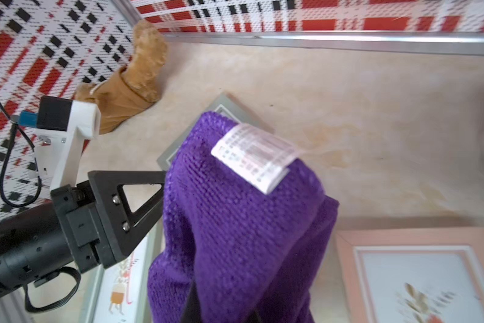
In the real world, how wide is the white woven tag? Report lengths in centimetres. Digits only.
2.3
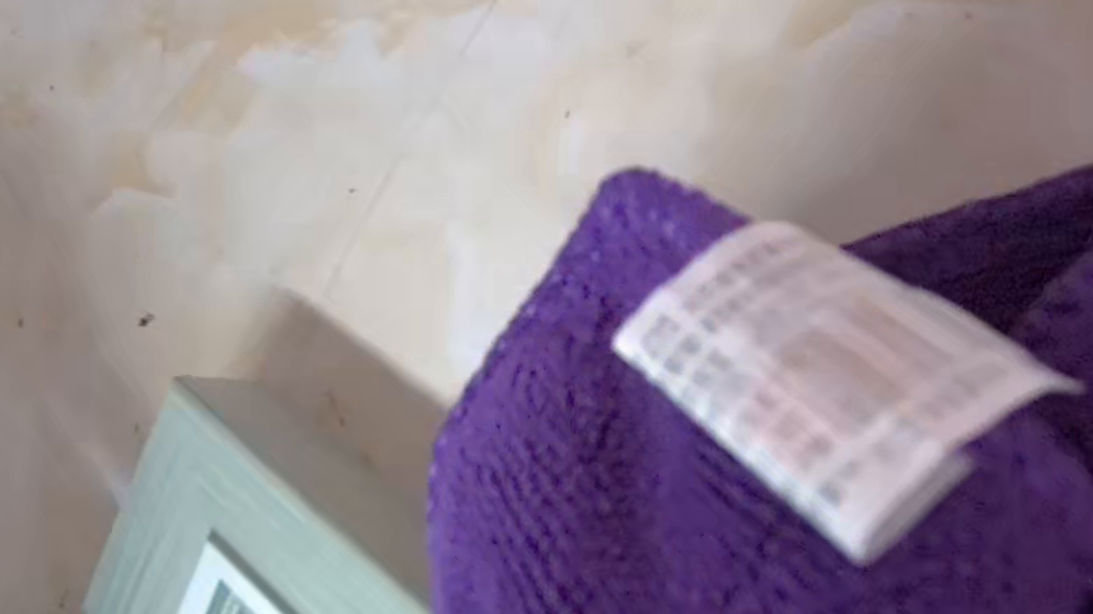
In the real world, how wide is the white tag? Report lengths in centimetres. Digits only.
2.6
